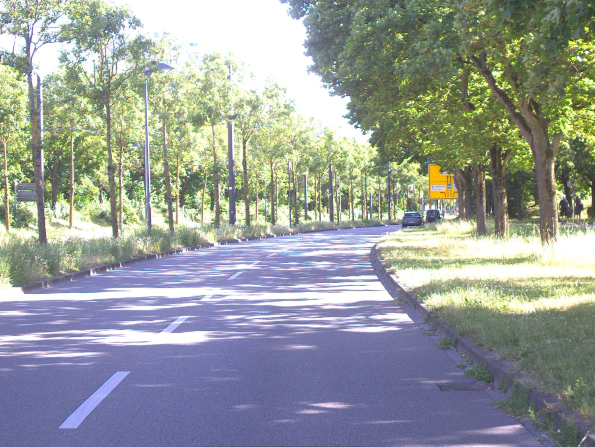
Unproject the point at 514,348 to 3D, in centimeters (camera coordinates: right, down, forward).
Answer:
(202, 115, 1188)

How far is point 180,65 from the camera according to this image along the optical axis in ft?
139

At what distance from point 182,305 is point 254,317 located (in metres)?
2.34

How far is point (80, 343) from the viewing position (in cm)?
1434

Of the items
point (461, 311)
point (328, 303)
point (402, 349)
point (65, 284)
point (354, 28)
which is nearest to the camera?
point (402, 349)

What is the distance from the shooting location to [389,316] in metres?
17.8

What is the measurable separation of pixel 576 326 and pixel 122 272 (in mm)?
17610

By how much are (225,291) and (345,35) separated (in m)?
10.2

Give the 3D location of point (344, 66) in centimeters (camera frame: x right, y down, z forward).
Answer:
(117, -384, 3134)

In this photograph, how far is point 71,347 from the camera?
13721 millimetres

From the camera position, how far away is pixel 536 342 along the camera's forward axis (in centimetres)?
1186

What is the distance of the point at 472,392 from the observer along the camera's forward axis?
10620mm

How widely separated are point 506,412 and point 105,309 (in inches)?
409

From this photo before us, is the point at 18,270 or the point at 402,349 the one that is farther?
the point at 18,270

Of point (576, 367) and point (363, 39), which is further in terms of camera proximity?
point (363, 39)

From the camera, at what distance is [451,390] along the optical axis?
10705 millimetres

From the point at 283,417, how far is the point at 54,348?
5098mm

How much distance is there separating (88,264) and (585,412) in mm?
21250

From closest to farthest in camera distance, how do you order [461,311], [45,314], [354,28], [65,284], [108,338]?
1. [108,338]
2. [461,311]
3. [45,314]
4. [65,284]
5. [354,28]

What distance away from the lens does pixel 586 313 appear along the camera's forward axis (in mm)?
15240

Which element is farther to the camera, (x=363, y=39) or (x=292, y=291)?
(x=363, y=39)

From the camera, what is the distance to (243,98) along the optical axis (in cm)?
5724

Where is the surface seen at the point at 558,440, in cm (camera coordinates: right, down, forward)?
(169, 139, 829)
